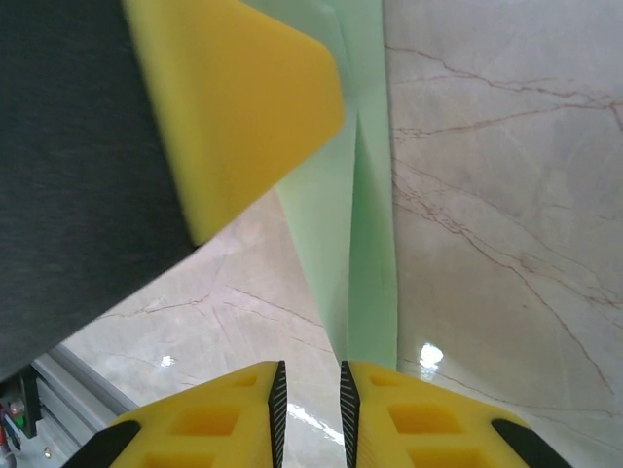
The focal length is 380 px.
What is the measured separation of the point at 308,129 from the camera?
6.5 centimetres

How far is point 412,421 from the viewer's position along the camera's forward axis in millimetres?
70

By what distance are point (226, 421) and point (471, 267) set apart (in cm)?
6.5

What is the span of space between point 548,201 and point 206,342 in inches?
5.43

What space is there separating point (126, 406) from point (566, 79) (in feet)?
0.889

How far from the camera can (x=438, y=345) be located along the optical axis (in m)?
0.101

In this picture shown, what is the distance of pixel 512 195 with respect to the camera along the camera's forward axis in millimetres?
85

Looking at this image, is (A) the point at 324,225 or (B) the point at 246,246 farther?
(B) the point at 246,246

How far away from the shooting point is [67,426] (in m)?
0.302

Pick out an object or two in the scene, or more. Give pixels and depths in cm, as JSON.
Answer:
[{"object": "green paper", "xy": [355, 244], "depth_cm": 11.0}, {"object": "bench", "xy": [506, 195], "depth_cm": 8.5}]

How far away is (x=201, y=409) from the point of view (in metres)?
0.069

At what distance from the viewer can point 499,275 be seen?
8.9 centimetres

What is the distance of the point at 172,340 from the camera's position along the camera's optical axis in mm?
182

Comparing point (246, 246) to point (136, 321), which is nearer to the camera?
point (246, 246)

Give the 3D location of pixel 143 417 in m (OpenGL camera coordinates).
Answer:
(-0.028, -0.031, -0.064)

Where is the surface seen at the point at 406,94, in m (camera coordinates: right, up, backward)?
(0.025, 0.035, -0.095)

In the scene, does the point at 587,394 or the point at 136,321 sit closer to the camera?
the point at 587,394

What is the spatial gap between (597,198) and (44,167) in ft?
0.308
